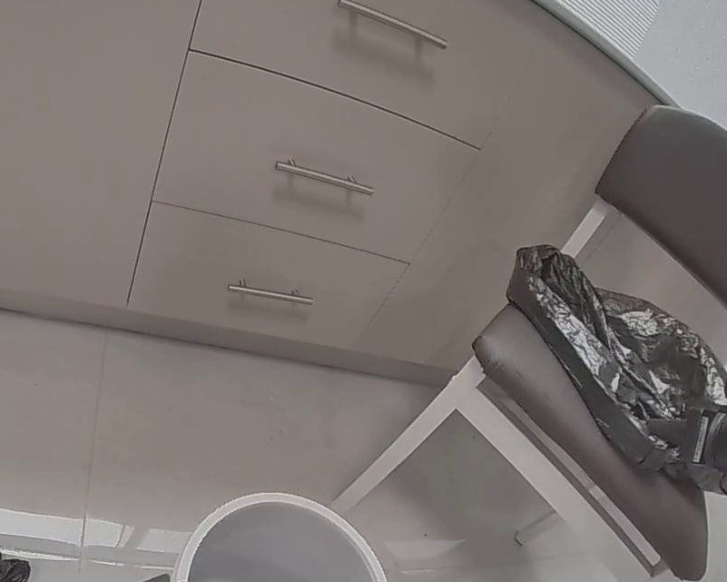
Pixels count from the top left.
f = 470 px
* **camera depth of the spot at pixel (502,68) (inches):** 26.4
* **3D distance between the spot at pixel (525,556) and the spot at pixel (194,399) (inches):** 30.2
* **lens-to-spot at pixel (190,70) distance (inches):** 21.0
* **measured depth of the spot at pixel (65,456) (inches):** 22.8
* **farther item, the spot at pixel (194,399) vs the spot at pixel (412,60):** spot at pixel (194,399)
